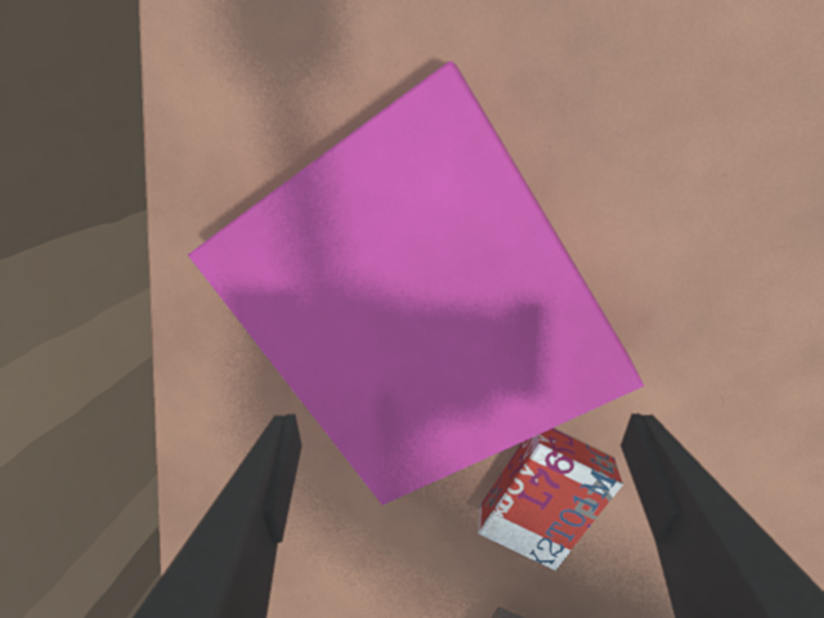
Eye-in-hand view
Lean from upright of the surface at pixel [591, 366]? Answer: 90 degrees
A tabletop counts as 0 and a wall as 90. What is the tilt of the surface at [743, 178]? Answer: 0 degrees
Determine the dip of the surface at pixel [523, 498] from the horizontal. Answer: 0 degrees
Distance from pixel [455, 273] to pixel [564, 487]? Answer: 0.10 metres
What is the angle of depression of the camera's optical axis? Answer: 67 degrees
